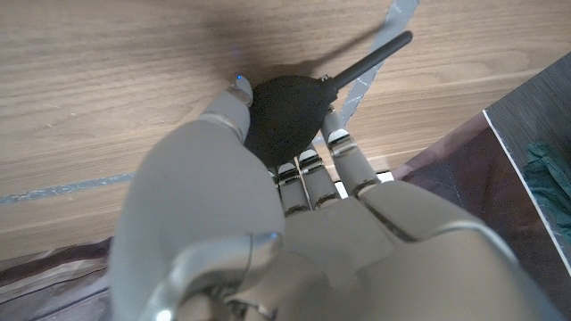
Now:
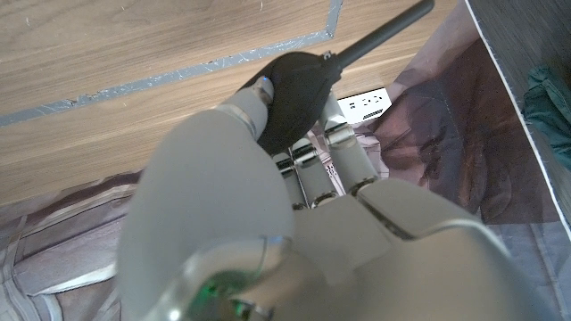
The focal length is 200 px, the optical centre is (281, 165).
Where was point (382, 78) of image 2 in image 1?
[389, 165]
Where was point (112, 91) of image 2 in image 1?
[50, 190]
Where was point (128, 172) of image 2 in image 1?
[85, 243]
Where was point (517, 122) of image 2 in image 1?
[542, 228]
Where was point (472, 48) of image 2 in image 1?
[482, 137]
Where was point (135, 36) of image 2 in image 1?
[73, 147]
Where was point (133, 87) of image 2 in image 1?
[80, 186]
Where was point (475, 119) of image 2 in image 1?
[492, 215]
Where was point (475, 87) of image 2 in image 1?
[488, 179]
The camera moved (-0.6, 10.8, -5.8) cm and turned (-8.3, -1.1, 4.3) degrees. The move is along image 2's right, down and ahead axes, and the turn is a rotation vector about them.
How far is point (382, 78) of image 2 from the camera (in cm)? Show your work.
In image 1: (389, 165)
Lens distortion: small, but non-square pixels can throw off triangulation
Depth ~ 46.4 cm
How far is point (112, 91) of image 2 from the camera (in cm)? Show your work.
In image 1: (50, 190)
Lens distortion: small, but non-square pixels can throw off triangulation
Depth ~ 28.1 cm
